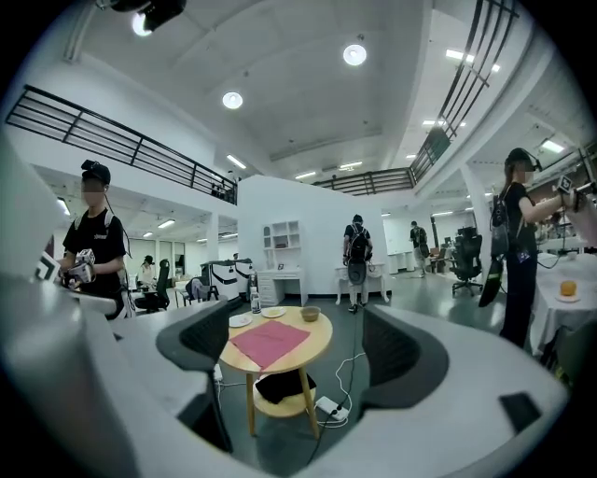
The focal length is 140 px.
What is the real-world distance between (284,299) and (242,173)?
4.922m

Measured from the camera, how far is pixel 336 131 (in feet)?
15.039

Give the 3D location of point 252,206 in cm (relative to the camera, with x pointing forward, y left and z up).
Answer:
(394.3, 131.2, 84.1)

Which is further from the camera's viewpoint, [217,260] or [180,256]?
[180,256]

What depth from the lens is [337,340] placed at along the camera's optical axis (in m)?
1.456

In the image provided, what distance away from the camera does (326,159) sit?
19.190ft

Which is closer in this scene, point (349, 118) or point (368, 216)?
point (368, 216)

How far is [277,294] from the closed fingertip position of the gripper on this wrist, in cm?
324.5

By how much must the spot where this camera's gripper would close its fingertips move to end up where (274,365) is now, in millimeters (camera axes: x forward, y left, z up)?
(267, 70, -390)

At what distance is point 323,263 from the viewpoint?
317.4 centimetres

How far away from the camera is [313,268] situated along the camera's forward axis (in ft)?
10.577

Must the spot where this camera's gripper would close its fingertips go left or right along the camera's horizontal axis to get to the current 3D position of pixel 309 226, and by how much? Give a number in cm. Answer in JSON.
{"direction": "right", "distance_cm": 29.4}

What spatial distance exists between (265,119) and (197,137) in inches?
90.08

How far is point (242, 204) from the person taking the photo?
13.406ft

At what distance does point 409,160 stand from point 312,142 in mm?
4235

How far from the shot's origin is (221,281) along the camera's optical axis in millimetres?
2612

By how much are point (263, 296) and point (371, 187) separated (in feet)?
15.939

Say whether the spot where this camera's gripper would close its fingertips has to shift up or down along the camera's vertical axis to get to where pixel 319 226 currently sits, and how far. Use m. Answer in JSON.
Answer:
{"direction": "up", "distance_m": 0.271}

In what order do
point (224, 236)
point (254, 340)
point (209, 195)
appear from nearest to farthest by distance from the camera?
1. point (254, 340)
2. point (209, 195)
3. point (224, 236)

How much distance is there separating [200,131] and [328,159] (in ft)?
16.857

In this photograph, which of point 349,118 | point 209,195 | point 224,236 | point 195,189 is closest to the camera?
point 195,189

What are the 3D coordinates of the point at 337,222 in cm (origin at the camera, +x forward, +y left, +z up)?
(318.7, -92.9, 30.1)

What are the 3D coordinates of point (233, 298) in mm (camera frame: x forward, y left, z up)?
(2774, 1395, -1376)

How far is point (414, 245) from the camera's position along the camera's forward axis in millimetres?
3988

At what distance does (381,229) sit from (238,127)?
5.665 metres

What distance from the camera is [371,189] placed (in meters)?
4.515

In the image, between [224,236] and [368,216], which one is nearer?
[368,216]
